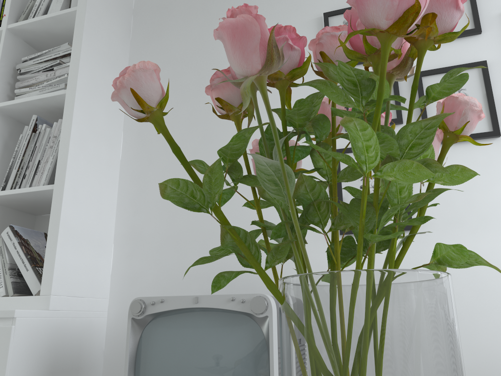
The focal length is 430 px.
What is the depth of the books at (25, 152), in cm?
176.3
